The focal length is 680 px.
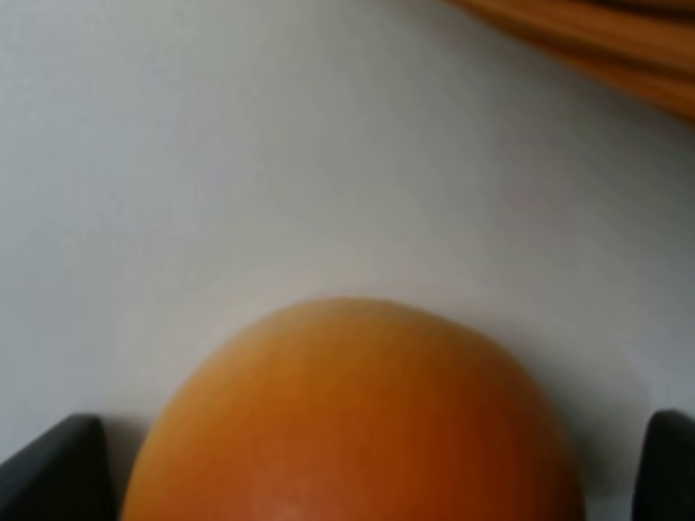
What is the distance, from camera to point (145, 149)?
4.38 inches

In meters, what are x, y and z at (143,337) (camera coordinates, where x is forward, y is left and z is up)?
(0.119, 0.035, -0.013)

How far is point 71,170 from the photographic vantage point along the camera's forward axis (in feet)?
0.37

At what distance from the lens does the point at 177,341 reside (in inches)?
4.68

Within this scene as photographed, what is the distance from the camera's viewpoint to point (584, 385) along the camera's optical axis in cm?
12.4

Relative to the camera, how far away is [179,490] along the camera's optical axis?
0.09 metres

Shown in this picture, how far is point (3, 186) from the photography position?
0.11 metres

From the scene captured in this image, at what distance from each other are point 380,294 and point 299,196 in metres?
0.02

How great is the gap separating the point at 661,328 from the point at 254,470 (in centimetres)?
7.9

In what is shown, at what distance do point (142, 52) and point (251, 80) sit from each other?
0.056 ft

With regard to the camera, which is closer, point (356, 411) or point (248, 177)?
point (356, 411)

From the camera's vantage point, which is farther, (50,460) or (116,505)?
(116,505)

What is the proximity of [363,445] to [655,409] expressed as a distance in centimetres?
6.8

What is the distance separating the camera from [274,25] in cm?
10.8

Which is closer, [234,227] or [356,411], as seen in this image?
[356,411]

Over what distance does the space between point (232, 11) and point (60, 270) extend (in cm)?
5.1

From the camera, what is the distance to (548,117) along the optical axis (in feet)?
0.37

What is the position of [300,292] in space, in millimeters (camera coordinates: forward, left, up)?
(117, 8, -5)

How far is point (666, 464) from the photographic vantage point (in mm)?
115

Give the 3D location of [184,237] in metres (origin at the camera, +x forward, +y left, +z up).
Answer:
(0.115, 0.027, 0.004)
